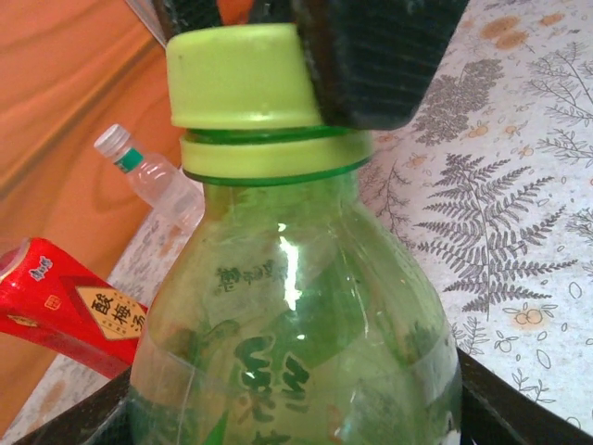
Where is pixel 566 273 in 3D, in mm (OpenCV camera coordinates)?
(159, 30, 212)

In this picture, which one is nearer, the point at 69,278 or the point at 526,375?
the point at 526,375

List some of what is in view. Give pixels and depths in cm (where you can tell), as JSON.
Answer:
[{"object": "white-capped clear bottle", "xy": [139, 167]}, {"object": "green bottle", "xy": [296, 306], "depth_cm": 5.6}, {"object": "red bottle", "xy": [65, 306], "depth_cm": 24.3}]

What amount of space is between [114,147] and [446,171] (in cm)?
36.5

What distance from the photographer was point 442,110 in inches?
14.60

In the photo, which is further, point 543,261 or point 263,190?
point 543,261

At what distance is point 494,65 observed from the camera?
14.64 inches

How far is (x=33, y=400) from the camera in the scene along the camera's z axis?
1.507 ft

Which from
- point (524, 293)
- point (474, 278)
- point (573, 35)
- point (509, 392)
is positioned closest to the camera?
point (509, 392)

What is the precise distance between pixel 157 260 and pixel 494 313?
435mm

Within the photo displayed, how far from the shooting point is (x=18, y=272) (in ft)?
0.75

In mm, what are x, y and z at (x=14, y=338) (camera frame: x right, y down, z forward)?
(-399, 165, 505)

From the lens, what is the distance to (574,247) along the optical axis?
8.59 inches

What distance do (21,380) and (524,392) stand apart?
0.61m

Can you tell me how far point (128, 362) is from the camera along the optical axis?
278mm

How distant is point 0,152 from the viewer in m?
0.52

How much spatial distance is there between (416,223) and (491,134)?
10.7 cm

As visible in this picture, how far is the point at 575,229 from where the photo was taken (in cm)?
22.4
